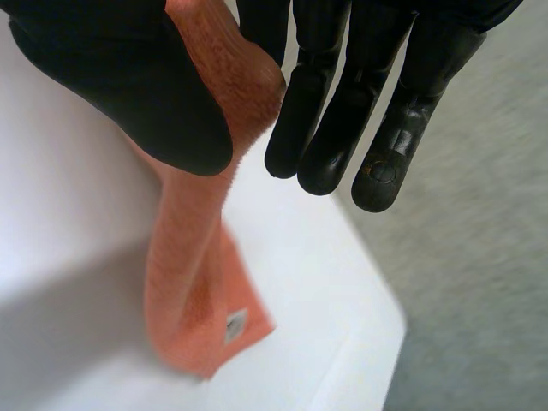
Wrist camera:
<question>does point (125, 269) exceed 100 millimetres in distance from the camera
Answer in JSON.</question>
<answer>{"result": true}</answer>
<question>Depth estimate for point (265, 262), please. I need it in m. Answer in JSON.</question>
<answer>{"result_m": 0.524}</answer>
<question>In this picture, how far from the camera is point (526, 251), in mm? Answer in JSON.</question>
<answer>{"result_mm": 630}</answer>
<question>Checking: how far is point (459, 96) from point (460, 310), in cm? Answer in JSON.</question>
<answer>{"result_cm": 44.1}</answer>
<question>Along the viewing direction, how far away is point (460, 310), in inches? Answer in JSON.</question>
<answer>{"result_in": 28.1}</answer>
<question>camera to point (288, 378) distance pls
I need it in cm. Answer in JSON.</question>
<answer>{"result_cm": 42.4}</answer>
